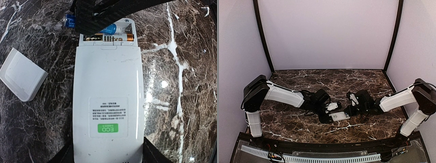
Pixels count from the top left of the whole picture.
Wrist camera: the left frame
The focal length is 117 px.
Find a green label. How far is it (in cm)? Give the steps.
Position in the image: (107, 128)
Opposite edges: (97, 128), (118, 128)
Size in pixels = 118 - 97 = 21 px
True size ≈ 1.5 cm
Distance from the camera = focal length × true size / size in pixels = 117 × 1.5 / 21 = 8.4 cm
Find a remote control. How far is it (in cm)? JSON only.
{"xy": [106, 102], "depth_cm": 8.4}
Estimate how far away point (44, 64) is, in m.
0.105
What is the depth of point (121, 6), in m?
0.065
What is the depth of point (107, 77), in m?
0.087
